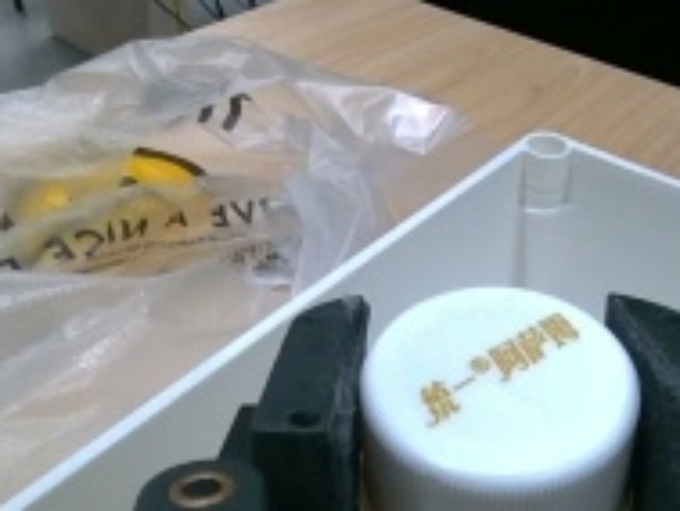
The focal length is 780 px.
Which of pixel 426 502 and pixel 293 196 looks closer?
pixel 426 502

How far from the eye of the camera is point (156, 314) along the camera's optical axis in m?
0.211

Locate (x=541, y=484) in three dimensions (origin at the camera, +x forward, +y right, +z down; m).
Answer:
(0.070, 0.019, 0.021)

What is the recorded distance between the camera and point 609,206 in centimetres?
29.3

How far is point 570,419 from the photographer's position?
0.250ft

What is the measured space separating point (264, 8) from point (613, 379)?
0.592 m

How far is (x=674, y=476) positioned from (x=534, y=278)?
25.5cm

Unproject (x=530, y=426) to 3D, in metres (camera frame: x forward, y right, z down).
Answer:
(0.076, 0.019, 0.017)

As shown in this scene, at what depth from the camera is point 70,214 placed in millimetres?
358

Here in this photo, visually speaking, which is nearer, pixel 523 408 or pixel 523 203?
pixel 523 408

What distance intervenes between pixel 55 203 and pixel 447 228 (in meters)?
0.185

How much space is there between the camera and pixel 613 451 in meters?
0.074

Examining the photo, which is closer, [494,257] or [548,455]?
[548,455]

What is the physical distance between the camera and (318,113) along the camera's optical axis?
0.353m

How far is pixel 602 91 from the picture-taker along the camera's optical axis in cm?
50.9

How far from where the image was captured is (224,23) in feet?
2.002

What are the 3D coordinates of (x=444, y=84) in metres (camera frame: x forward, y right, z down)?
(0.524, 0.070, -0.113)

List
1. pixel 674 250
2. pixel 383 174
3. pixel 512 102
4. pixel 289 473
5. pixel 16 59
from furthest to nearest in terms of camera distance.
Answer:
pixel 16 59 > pixel 512 102 > pixel 383 174 > pixel 674 250 > pixel 289 473

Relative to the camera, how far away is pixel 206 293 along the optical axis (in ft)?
0.727

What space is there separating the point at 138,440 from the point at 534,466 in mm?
147

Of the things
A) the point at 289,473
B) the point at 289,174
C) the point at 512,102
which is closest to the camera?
the point at 289,473

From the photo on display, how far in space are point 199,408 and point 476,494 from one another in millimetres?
150

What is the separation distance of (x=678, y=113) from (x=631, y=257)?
23.1cm
